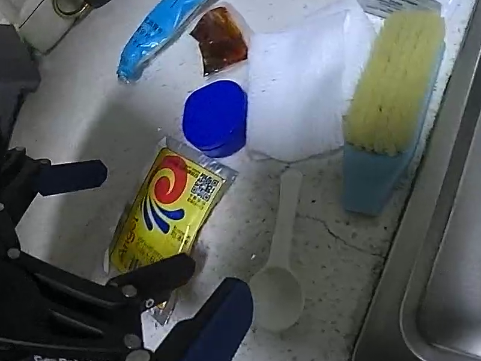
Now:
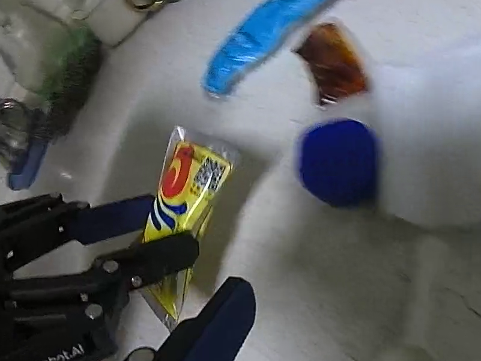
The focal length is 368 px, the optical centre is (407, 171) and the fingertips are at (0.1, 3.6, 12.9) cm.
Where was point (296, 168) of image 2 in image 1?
[182, 126]
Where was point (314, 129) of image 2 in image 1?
[195, 91]
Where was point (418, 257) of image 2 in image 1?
[280, 189]
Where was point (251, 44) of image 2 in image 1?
[156, 32]
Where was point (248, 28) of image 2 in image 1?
[154, 18]
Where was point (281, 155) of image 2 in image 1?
[176, 120]
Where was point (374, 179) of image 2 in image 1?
[242, 124]
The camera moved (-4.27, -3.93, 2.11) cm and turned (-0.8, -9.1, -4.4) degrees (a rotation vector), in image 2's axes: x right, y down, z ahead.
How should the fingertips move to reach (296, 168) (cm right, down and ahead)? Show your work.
In image 1: (182, 126)
Lens distortion: too large to triangulate
Depth by eye ≈ 21.1 cm
Right of the camera ≈ -6.6 cm
Down from the camera ≈ -0.2 cm
From the fingertips = (right, down, depth) - fingertips = (-6.6, -0.2, 21.1) - (0.1, 3.6, 12.9) = (-6.7, -3.8, 8.2) cm
If I closed now, would that point be between the fingertips? no
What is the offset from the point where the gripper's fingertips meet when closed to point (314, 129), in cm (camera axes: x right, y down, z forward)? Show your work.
In image 1: (195, 91)
Lens distortion: too large to triangulate
Depth by eye ≈ 19.4 cm
Right of the camera = (x - centre x) · depth / focal length = (314 - 407) · 19.4 / 368 = -4.9 cm
Down from the camera = (y - centre y) · depth / focal length = (129 - 171) · 19.4 / 368 = -2.2 cm
From the fingertips = (right, down, depth) - fingertips = (-4.9, -2.2, 19.4) - (0.1, 3.6, 12.9) = (-5.0, -5.8, 6.5) cm
If I closed now, would that point be between the fingertips? no
